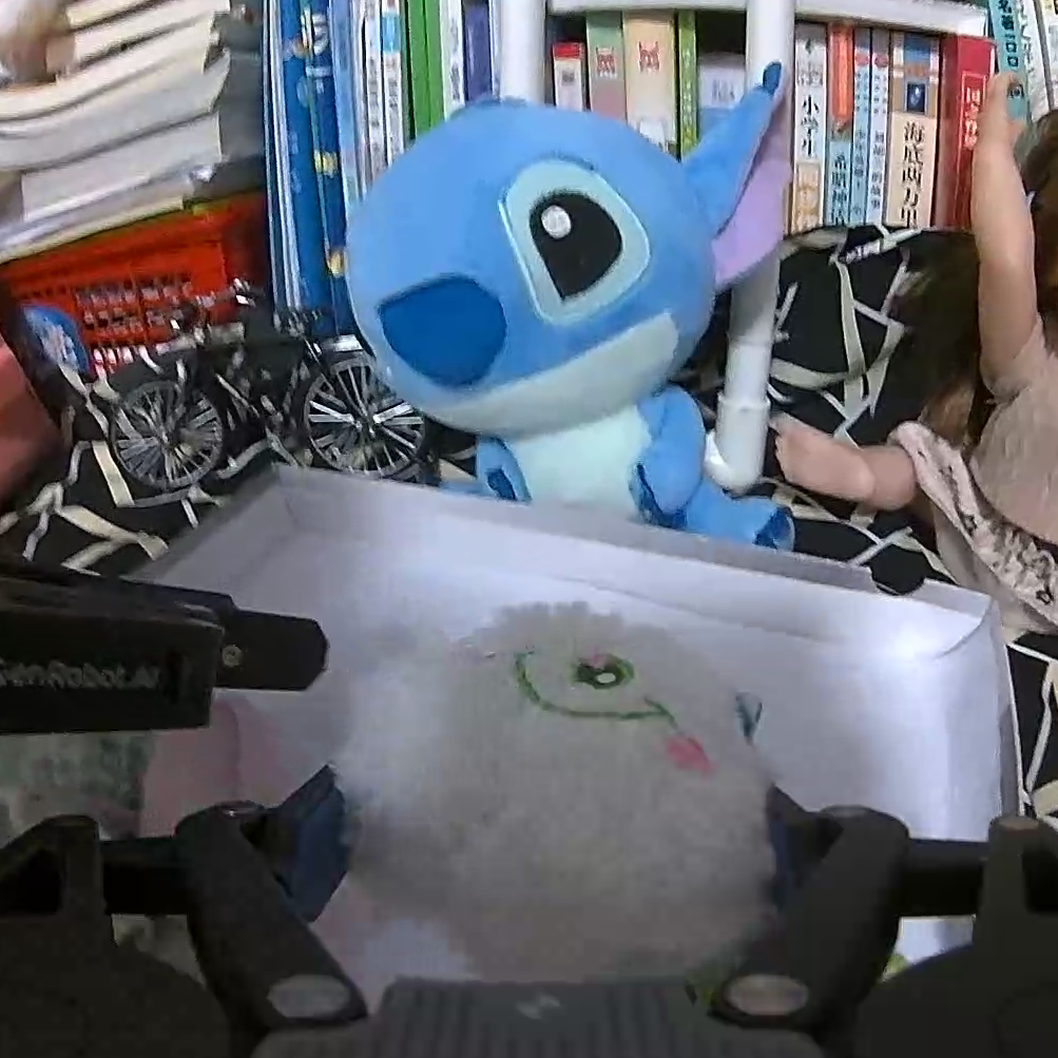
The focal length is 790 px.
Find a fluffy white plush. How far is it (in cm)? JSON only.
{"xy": [552, 787], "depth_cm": 11.3}
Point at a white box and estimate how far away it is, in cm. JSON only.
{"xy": [886, 697], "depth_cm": 24.7}
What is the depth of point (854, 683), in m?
0.253
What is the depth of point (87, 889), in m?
0.067
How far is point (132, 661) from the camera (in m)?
0.114
